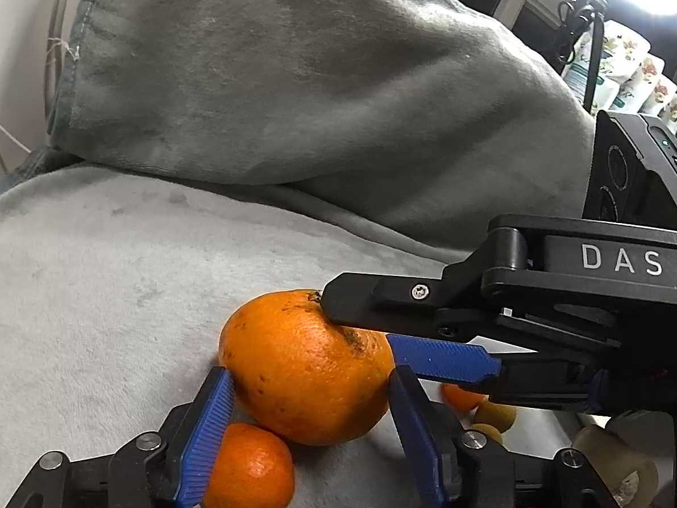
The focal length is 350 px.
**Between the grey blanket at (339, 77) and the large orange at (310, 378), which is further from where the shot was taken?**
The grey blanket is the more distant one.

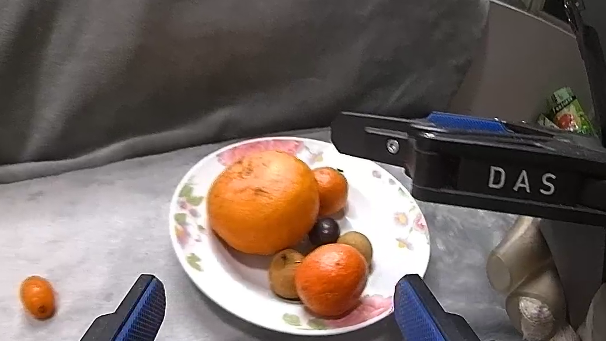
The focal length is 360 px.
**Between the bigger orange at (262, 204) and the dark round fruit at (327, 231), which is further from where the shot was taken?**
The dark round fruit is the more distant one.

